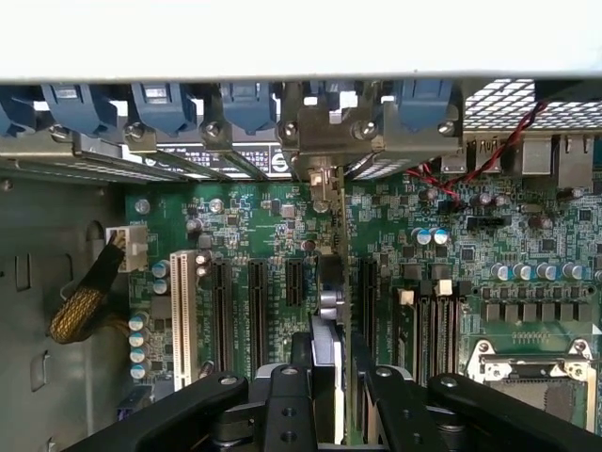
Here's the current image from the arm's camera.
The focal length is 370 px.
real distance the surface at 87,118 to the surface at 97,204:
5 in.
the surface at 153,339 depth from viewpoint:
8 in.
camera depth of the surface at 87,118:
3 in.
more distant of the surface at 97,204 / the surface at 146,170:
The surface at 97,204.
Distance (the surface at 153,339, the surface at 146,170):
4 in.
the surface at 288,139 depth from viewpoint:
4 in.
